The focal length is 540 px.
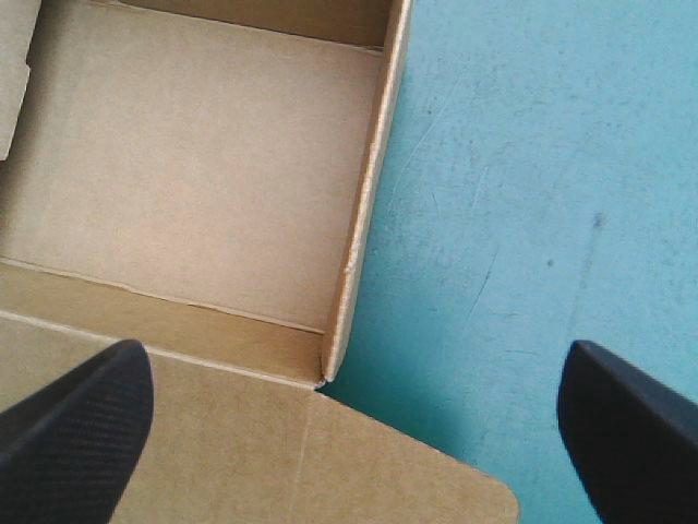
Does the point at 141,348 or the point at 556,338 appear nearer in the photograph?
the point at 141,348

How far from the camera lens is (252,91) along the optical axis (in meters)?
0.338

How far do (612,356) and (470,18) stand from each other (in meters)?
0.277

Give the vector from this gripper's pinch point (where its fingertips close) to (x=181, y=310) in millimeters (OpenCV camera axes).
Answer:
(-94, 9, 179)

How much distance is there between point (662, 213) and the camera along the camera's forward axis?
32.1 centimetres

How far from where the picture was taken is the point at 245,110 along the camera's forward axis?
0.337 meters

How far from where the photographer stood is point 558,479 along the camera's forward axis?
1.017ft

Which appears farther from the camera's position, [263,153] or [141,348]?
[263,153]

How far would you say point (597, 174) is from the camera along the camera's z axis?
325mm

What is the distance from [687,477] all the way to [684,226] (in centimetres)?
28.5

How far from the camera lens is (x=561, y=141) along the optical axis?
0.328 meters

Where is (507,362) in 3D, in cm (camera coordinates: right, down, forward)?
(9.3, 7.4, 31.7)

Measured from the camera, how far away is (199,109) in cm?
33.9

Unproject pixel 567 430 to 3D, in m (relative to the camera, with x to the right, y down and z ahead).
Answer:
(0.048, 0.042, 0.118)

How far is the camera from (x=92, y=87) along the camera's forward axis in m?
0.345

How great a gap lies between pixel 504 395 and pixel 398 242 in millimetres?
108

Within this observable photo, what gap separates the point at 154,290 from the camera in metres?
0.330

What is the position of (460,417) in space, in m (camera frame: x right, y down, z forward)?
(0.066, 0.106, 0.315)

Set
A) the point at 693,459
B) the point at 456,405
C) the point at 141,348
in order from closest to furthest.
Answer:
1. the point at 693,459
2. the point at 141,348
3. the point at 456,405

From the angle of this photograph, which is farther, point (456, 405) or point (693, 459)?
point (456, 405)

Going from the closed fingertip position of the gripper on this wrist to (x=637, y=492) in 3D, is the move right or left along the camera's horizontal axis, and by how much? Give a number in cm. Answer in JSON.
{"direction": "right", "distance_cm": 4.8}

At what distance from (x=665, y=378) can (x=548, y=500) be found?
9.7 cm

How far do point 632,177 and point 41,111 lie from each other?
36.8 cm

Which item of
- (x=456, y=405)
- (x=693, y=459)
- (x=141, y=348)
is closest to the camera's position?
(x=693, y=459)

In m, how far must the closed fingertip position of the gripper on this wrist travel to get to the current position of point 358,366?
0.203

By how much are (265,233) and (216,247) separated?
31 millimetres

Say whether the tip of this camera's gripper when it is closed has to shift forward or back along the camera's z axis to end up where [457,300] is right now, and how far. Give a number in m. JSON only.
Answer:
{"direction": "forward", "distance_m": 0.199}
